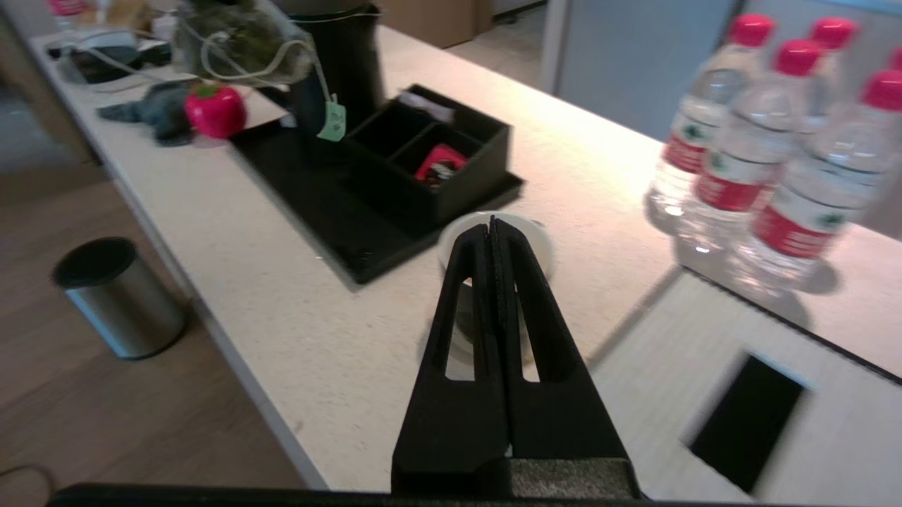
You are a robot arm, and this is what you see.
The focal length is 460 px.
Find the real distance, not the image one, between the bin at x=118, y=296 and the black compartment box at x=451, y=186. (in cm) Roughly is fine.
roughly 127cm

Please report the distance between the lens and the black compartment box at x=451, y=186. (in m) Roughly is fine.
0.48m from the camera.

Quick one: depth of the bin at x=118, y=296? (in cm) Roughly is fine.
It's about 129cm away.

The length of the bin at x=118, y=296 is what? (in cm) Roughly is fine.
close to 40cm

